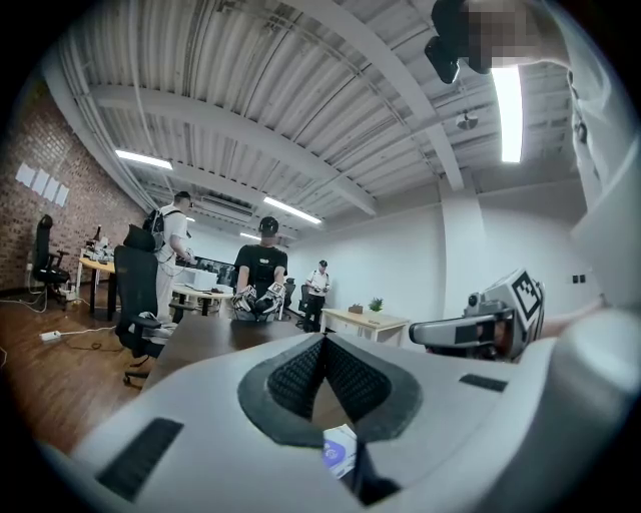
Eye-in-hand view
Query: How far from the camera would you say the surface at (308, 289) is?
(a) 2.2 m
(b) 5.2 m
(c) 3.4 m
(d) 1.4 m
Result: (c)
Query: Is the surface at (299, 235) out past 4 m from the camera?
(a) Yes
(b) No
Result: (a)
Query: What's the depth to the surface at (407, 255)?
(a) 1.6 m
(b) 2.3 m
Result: (b)
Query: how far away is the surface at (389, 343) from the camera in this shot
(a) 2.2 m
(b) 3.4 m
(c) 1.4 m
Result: (a)
